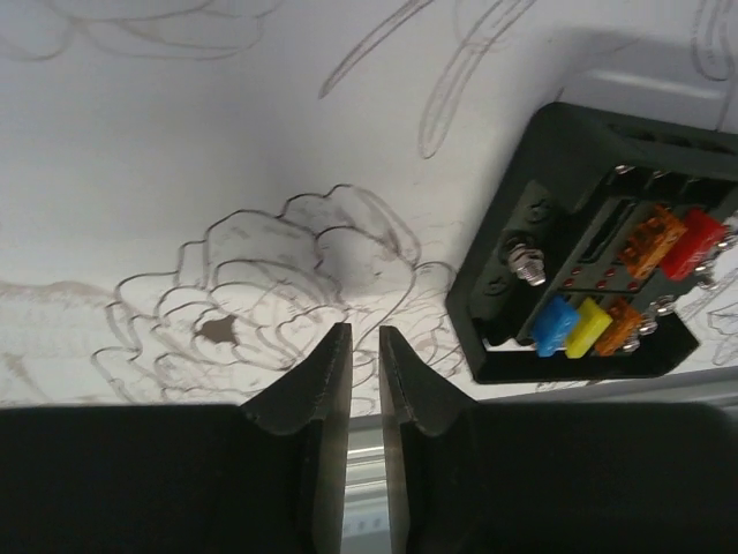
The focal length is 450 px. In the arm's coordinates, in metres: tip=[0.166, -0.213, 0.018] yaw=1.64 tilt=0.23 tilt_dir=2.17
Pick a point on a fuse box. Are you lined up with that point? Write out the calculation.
Fuse box: pixel (603, 227)
Spot straight below the gripper: (343, 300)
Offset right in the image ≈ 0.071 m
Offset up in the image ≈ 0.041 m
Image right, in the arm's axes = (cos(yaw), sin(yaw)) = (cos(1.64), sin(1.64)) = (-0.069, 0.998)
Image up, in the arm's axes = (-sin(yaw), cos(yaw)) = (-0.998, -0.069)
Move = offset right · image right + offset up · image up = 0.071 · (-0.069, 0.998) + 0.041 · (-0.998, -0.069) = (-0.046, 0.068) m
Goal = tip + move = (0.166, -0.213) + (-0.046, 0.068) = (0.120, -0.145) m
Distance to move = √((-0.046)² + 0.068²) = 0.082 m
Lined up (within 0.02 m)? 0.082 ≥ 0.02, so no
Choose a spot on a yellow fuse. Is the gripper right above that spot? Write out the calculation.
Yellow fuse: pixel (595, 320)
Spot straight below the gripper: (343, 300)
Offset right in the image ≈ 0.077 m
Offset up in the image ≈ 0.008 m (measured in the arm's xy plane; from this camera angle, the point appears below the landing spot)
Image right, in the arm's axes = (cos(yaw), sin(yaw)) = (cos(1.64), sin(1.64)) = (-0.069, 0.998)
Image up, in the arm's axes = (-sin(yaw), cos(yaw)) = (-0.998, -0.069)
Move = offset right · image right + offset up · image up = 0.077 · (-0.069, 0.998) + 0.008 · (-0.998, -0.069) = (-0.013, 0.076) m
Goal = tip + move = (0.166, -0.213) + (-0.013, 0.076) = (0.153, -0.137) m
Distance to move = √((-0.013)² + 0.076²) = 0.077 m
Lined up (within 0.02 m)? 0.077 ≥ 0.02, so no
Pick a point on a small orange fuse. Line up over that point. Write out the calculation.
Small orange fuse: pixel (654, 236)
Spot straight below the gripper: (343, 300)
Offset right in the image ≈ 0.084 m
Offset up in the image ≈ 0.039 m
Image right, in the arm's axes = (cos(yaw), sin(yaw)) = (cos(1.64), sin(1.64)) = (-0.069, 0.998)
Image up, in the arm's axes = (-sin(yaw), cos(yaw)) = (-0.998, -0.069)
Move = offset right · image right + offset up · image up = 0.084 · (-0.069, 0.998) + 0.039 · (-0.998, -0.069) = (-0.045, 0.081) m
Goal = tip + move = (0.166, -0.213) + (-0.045, 0.081) = (0.121, -0.132) m
Distance to move = √((-0.045)² + 0.081²) = 0.093 m
Lined up to begin with (within 0.02 m)? 0.093 ≥ 0.02, so no
